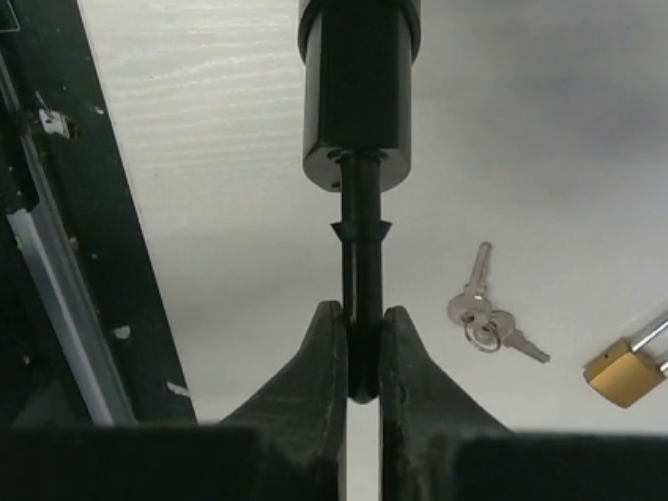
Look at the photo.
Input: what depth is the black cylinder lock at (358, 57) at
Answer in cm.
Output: about 12.4 cm
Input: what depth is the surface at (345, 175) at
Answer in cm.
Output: about 13.0 cm
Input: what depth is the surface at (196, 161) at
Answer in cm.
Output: about 24.5 cm
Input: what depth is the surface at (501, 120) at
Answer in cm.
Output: about 22.8 cm
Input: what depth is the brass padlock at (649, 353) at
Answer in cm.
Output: about 28.6 cm
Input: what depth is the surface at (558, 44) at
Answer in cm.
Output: about 21.1 cm
